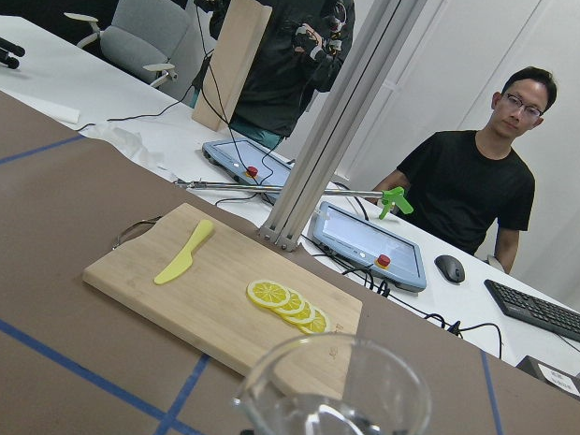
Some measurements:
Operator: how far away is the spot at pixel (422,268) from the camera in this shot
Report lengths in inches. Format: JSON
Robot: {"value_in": 42.7}
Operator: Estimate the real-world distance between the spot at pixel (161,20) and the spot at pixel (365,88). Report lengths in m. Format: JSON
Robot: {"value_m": 2.027}
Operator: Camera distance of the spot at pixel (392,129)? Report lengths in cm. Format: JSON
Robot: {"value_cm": 251.7}
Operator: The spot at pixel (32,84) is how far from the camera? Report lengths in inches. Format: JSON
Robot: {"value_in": 43.4}
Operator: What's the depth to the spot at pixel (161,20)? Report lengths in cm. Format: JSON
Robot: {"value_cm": 227.7}
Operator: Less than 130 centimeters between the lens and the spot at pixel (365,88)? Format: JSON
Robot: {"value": true}
